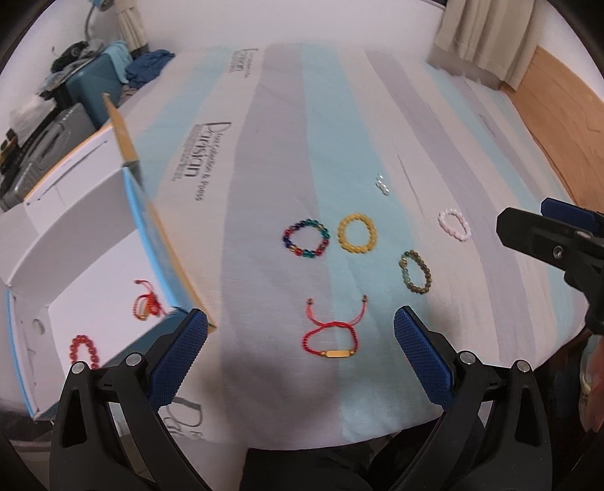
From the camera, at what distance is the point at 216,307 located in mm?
283

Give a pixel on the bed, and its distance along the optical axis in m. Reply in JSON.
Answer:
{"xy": [264, 132], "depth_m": 0.463}

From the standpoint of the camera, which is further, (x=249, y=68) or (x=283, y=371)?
(x=249, y=68)

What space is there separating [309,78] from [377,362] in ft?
2.624

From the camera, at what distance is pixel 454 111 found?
0.621 meters

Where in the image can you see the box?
(76, 241)

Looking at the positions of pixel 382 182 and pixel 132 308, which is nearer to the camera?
pixel 132 308

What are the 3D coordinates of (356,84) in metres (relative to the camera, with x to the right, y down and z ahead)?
(0.191, -0.552, 0.622)

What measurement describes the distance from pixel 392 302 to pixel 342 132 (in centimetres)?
38.3

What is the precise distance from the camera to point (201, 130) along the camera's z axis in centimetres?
47.0

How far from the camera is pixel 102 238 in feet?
0.916

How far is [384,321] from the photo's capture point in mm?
288

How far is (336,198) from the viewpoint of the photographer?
1.234 feet

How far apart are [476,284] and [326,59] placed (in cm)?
92.1

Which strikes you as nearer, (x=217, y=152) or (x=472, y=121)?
(x=217, y=152)

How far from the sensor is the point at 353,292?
304 mm

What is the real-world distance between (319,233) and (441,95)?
87.9 cm

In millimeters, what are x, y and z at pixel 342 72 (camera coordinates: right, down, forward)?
(155, -636, 655)

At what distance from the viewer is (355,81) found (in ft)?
2.069
